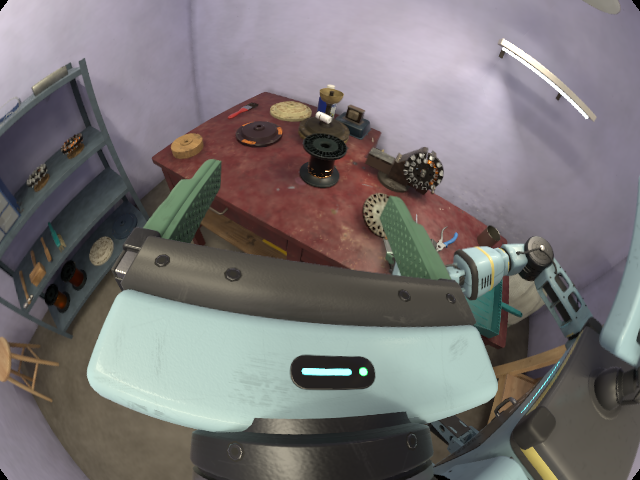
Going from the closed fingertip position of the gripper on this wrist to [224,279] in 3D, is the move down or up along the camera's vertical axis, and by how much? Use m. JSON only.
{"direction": "down", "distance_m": 0.042}

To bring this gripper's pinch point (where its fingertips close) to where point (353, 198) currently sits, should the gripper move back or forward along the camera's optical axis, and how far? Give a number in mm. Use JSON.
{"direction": "forward", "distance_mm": 720}

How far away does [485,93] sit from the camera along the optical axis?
0.77 metres

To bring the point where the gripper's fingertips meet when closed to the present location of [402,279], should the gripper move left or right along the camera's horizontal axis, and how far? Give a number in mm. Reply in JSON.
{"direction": "right", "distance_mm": 36}

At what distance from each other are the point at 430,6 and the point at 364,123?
72.6cm

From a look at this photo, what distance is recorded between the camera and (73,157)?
688 millimetres

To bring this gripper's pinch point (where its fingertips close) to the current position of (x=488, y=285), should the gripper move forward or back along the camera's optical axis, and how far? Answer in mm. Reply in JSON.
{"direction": "forward", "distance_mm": 305}

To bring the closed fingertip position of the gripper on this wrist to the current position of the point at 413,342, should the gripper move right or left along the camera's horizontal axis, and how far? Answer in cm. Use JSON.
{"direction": "right", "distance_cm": 3.4}

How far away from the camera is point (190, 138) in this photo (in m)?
0.88

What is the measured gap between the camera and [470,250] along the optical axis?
0.50 meters

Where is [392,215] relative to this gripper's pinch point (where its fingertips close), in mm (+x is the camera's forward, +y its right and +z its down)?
(-2, 55, 17)

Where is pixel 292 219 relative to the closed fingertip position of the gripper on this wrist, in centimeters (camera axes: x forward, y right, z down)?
(62.1, -8.1, -3.5)

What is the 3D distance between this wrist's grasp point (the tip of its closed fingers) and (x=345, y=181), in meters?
0.80

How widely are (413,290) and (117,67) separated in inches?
73.68

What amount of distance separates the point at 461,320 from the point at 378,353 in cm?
3.7

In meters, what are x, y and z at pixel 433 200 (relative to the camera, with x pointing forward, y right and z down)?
(0.952, 0.499, -0.174)

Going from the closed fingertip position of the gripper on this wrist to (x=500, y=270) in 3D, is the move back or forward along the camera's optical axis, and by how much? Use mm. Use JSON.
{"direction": "forward", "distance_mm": 298}

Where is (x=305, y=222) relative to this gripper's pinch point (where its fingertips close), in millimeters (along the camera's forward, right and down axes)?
(622, -38, -25)

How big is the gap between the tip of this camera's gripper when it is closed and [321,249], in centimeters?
57.7

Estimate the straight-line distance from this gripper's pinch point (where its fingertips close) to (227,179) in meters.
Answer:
0.79
